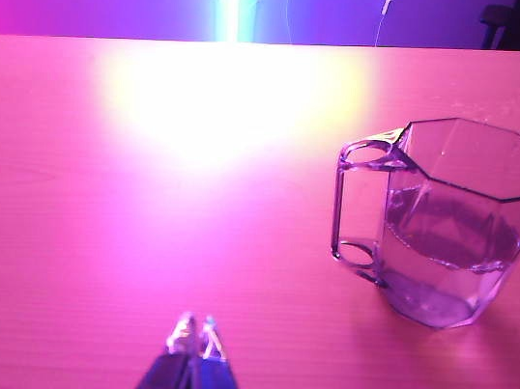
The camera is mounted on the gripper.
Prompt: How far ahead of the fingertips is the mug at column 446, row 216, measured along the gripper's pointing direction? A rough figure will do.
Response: Still 0.11 m.

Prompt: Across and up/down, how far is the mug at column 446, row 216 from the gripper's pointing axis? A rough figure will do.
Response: Go 0.11 m to the right and 0.05 m down.

